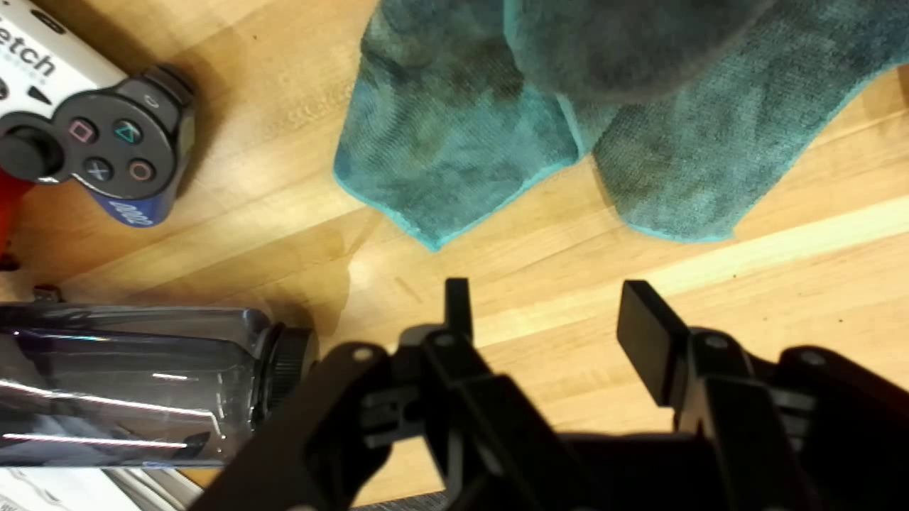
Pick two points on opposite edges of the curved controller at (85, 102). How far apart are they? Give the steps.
True span: about 5.6 cm
Opposite edges: (52, 183), (104, 58)
Span in pixels = sqrt((104 - 52)^2 + (183 - 58)^2) = 135 px
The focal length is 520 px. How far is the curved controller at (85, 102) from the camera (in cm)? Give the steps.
Distance from the camera = focal length * true span / span in pixels = 520 * 5.6 / 135 = 21.6 cm
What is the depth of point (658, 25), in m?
0.098
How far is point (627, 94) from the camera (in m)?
0.108
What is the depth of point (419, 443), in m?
0.427
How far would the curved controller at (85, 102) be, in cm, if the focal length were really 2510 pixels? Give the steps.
Distance from the camera = focal length * true span / span in pixels = 2510 * 5.6 / 135 = 104.1 cm
